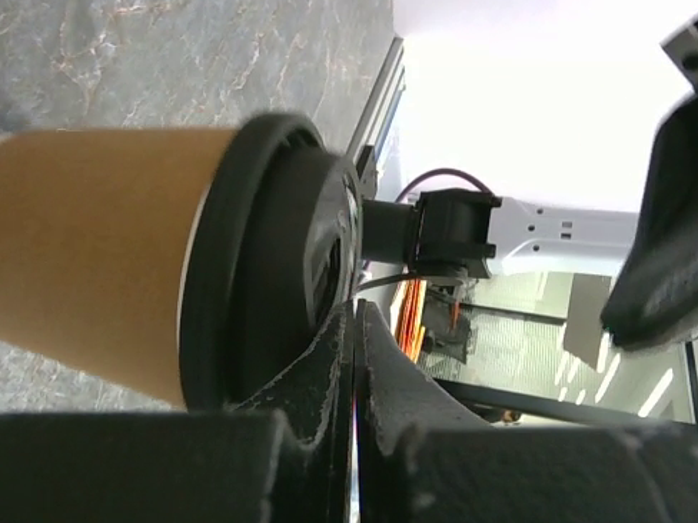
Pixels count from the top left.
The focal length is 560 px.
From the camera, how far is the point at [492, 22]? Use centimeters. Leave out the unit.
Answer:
69.0
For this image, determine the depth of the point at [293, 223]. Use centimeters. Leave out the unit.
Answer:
12.1
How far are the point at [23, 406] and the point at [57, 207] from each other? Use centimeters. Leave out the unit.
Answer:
9.8
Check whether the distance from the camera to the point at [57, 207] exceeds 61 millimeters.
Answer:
Yes.
